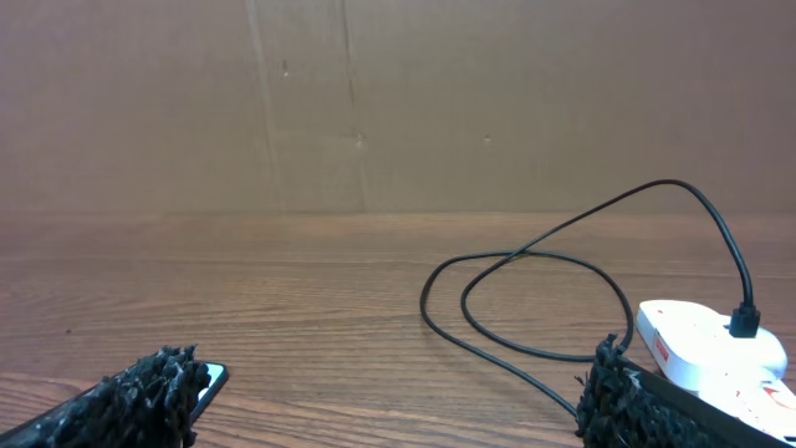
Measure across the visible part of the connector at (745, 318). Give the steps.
True size: about 2.3 cm
Endpoints: (741, 338), (749, 305)
Size in the image = sqrt((749 - 741)^2 + (338 - 305)^2) = 34 px
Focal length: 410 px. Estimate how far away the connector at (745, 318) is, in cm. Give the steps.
Distance from the camera = focal length * true size / size in the image = 410 * 2.3 / 34 = 27.7 cm
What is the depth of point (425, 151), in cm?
60.8
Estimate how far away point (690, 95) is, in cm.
52.1
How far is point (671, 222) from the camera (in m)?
0.56
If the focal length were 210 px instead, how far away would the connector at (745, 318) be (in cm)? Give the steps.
Distance from the camera = focal length * true size / size in the image = 210 * 2.3 / 34 = 14.2 cm
